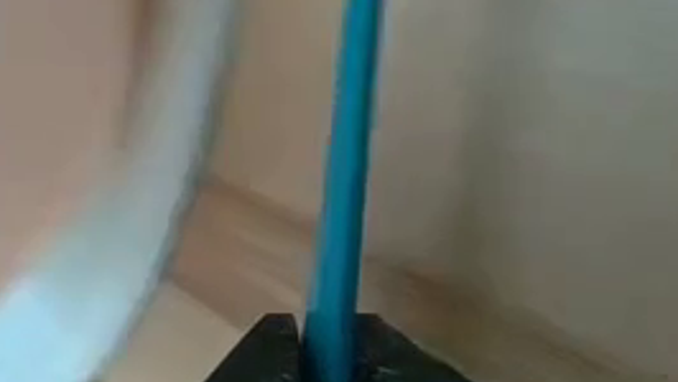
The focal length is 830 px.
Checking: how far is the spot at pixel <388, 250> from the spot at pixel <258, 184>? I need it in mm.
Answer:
24 mm
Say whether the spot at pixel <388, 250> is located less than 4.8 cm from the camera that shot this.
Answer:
no
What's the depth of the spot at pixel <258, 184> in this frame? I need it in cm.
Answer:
12.6 cm
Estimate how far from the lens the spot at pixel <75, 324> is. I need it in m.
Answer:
0.164 m
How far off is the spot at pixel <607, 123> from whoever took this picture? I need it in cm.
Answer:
9.2 cm
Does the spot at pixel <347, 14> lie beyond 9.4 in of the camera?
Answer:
no
